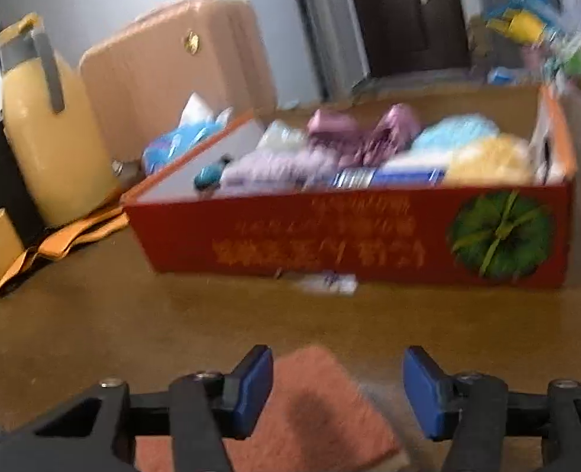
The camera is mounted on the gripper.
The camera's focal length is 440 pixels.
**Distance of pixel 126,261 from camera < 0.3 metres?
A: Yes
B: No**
B

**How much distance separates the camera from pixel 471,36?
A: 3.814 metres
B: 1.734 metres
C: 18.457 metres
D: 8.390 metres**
A

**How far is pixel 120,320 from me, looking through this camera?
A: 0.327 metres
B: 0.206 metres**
A

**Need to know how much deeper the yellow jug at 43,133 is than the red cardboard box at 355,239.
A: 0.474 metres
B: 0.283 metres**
B

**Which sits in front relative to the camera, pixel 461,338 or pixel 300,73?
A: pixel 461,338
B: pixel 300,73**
A

